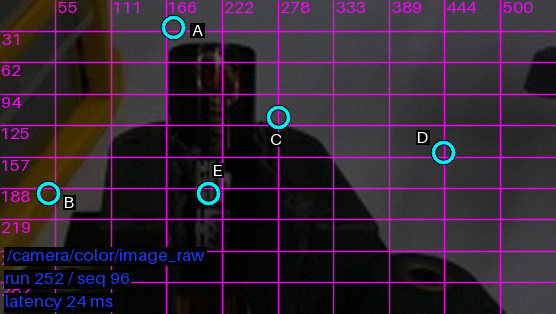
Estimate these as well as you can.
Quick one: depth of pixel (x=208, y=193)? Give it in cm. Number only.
9.1
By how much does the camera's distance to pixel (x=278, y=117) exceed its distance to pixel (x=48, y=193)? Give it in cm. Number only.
7.8
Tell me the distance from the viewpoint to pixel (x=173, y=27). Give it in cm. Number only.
43.0
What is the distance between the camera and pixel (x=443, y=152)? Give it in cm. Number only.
39.7
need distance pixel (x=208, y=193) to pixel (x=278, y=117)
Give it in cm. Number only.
30.6
